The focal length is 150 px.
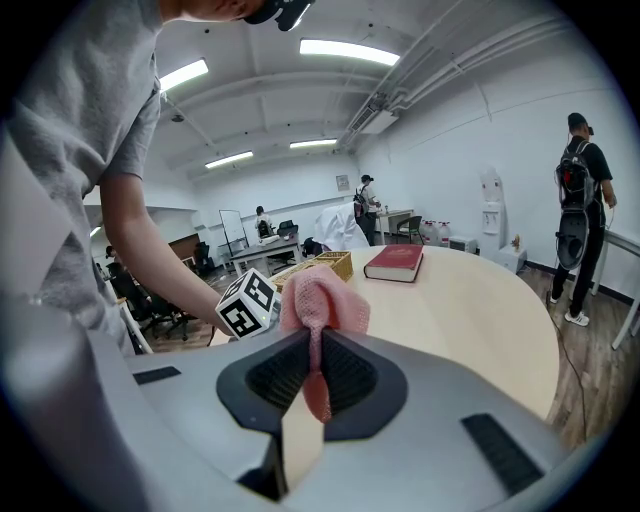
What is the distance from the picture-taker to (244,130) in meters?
2.870

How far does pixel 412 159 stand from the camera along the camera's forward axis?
268.7 centimetres

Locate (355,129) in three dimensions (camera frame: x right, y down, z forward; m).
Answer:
(0.881, -3.059, 3.053)

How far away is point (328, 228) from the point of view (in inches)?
52.17

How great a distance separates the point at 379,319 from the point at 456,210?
3.037 meters

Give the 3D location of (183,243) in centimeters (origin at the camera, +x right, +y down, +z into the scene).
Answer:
(-407.2, -30.4, 361.5)

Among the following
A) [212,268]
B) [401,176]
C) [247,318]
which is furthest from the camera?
[212,268]

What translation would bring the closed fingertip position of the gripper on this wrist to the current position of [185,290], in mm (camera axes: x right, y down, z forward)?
(-242, 16, 116)

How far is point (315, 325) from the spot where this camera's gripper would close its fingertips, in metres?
0.005

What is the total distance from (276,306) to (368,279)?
37.4 centimetres

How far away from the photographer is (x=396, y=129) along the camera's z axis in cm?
273.4

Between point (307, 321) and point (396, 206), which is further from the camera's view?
point (396, 206)

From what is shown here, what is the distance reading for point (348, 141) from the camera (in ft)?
12.837

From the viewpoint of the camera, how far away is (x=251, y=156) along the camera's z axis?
12.796 feet

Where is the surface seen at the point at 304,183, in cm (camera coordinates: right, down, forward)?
(-50.5, -233.8, 475.2)

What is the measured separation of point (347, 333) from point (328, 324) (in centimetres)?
1.7

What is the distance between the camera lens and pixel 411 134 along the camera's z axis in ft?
7.949

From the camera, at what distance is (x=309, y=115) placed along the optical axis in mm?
2897

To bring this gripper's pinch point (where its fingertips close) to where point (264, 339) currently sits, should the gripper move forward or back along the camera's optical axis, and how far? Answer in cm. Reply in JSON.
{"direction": "back", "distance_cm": 2.6}

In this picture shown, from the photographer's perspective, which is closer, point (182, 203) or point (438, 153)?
point (438, 153)

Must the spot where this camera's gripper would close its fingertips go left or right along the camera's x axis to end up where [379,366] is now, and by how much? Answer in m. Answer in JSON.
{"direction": "right", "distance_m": 0.035}

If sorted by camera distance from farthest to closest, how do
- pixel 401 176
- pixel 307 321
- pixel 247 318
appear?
pixel 401 176 > pixel 247 318 > pixel 307 321

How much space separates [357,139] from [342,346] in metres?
5.551

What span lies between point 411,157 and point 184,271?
3.975 m

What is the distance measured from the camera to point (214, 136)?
2.655 meters

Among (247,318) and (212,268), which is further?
(212,268)

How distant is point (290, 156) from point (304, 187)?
1142 millimetres
